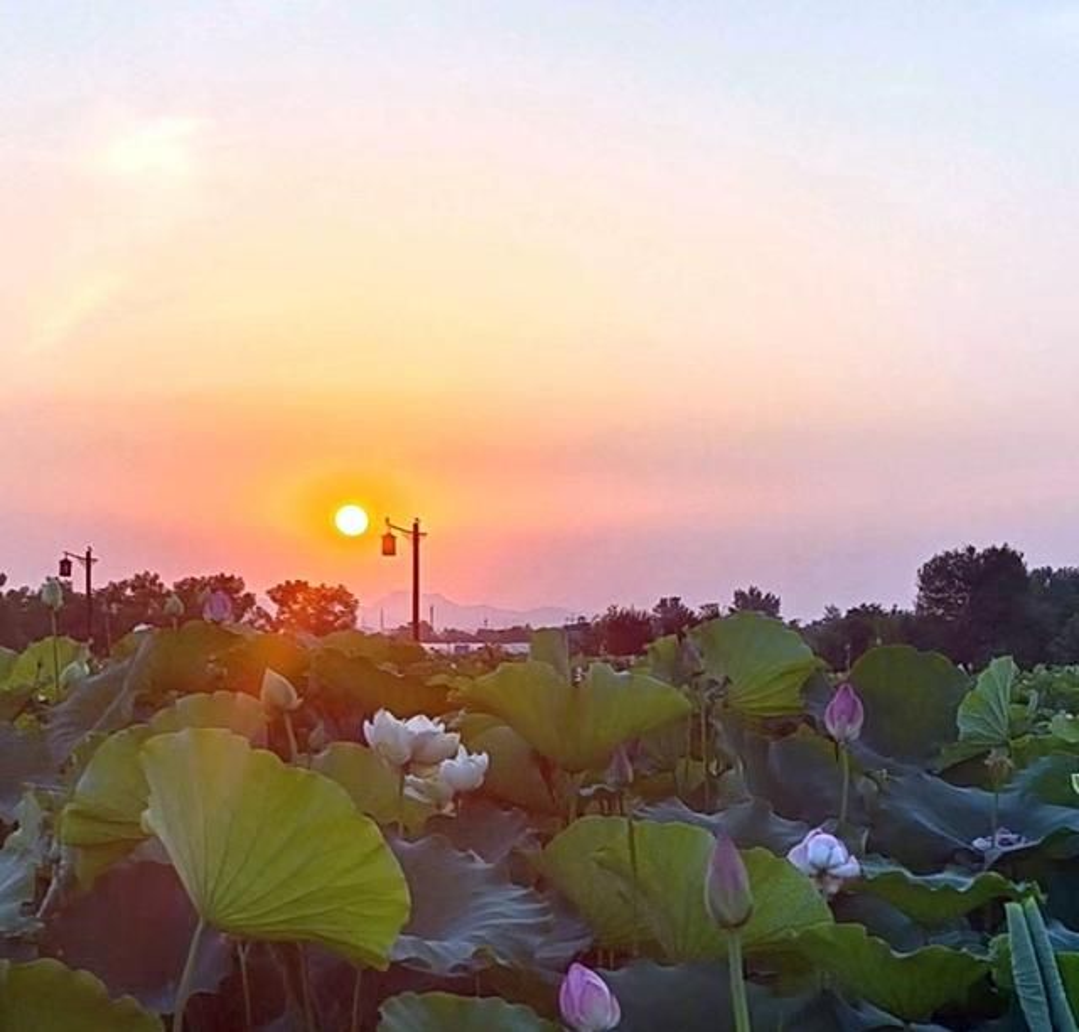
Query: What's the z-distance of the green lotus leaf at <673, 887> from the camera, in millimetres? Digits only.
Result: 3858
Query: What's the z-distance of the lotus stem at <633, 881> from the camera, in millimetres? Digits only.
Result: 3860
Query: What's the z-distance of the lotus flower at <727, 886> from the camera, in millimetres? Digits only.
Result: 3302
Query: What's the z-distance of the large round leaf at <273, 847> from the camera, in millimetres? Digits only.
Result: 3381
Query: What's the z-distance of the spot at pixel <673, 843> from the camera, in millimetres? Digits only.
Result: 3802
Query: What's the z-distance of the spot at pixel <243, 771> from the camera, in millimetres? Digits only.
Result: 3362
